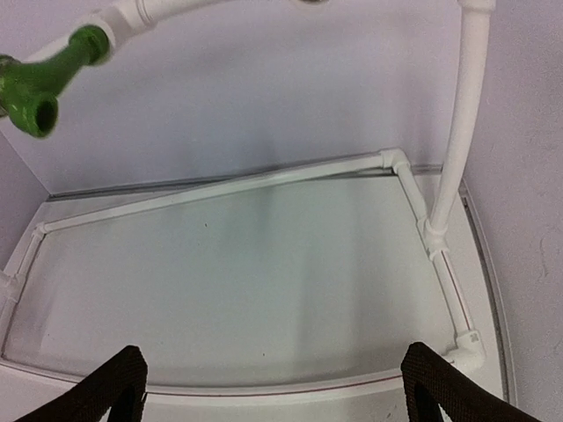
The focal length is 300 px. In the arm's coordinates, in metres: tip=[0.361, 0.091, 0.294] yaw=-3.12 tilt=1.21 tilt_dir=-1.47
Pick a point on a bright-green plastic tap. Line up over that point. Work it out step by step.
Bright-green plastic tap: pixel (30, 85)
Where the gripper would land: (325, 415)
Gap right in the image ≈ -0.108 m
Gap up in the image ≈ 0.094 m
Image right, in the arm's axes = (cos(yaw), sin(yaw)) = (cos(-3.12), sin(-3.12)) = (-1.000, -0.022)
Image up, in the arm's axes = (-sin(yaw), cos(yaw)) = (0.022, -1.000)
Move = gap right * image right + gap up * image up = -0.108 * (-1.000, -0.022) + 0.094 * (0.022, -1.000) = (0.110, -0.092) m
Goal = tip + move = (0.361, 0.091) + (0.110, -0.092) = (0.471, -0.001) m
Distance to move = sqrt(0.110^2 + (-0.092)^2) = 0.143 m
Lined up already (within 0.02 m)? 0.143 >= 0.02, so no
